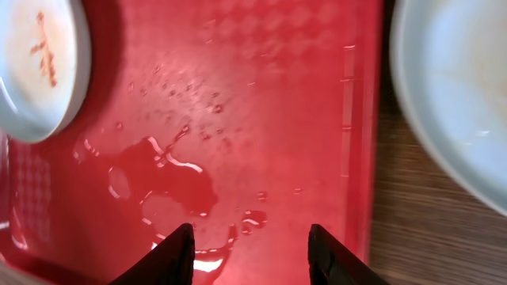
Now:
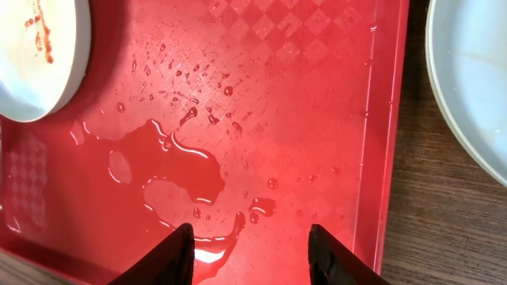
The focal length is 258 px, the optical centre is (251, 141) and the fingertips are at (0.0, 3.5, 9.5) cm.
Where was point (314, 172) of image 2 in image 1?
[302, 184]
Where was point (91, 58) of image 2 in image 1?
[92, 81]
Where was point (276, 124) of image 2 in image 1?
[264, 139]
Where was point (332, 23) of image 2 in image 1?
[312, 43]
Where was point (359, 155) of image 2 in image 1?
[341, 167]
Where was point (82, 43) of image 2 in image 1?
[83, 66]
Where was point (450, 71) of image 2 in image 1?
[421, 87]
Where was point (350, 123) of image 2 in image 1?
[333, 137]
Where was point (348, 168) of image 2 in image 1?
[333, 180]
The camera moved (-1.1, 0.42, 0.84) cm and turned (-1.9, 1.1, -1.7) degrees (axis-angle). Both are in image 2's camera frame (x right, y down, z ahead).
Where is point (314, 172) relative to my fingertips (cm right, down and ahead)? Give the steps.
Same point in image 1: (302, 184)
Lens distortion: small
With the camera's turn undone = (302, 184) rotated by (1.9, -1.1, 1.7) degrees = (295, 177)
Shift in x = 295 - 314 = -19 px
Pixels from centre = 295 - 251 = 44 px
Depth = (focal length * move right - pixels from centre * move ahead) / shift = (258 * (-1.1) - 44 * 0.84) / (-19) = (-283.8 - 36.96) / (-19) = -320.76 / (-19) = 16.9 cm
Right of the camera = (x - centre x) * depth / focal length = (314 - 251) * 16.9 / 258 = 4.1 cm
Down from the camera = (y - centre y) * depth / focal length = (172 - 141) * 16.9 / 258 = 2.0 cm
Offset = (right, down, depth) - fingertips = (4.1, 2.0, 16.9) - (0.0, 3.5, 9.5) = (4.1, -1.5, 7.4) cm
Would closing now pinch that exact spot? no
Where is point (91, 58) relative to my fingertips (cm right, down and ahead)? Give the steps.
Same point in image 1: (92, 81)
Lens distortion: small
With the camera's turn undone = (92, 81) rotated by (1.9, -1.1, 1.7) degrees = (86, 66)
Shift in y = 66 - 58 = 8 px, too small to triangulate
Estimated depth: about 23.1 cm
Right of the camera: about -14.5 cm
Down from the camera: about -7.5 cm
Offset = (right, down, depth) - fingertips = (-14.5, -7.5, 23.1) - (0.0, 3.5, 9.5) = (-14.5, -11.0, 13.6) cm
Would closing now pinch that exact spot? no
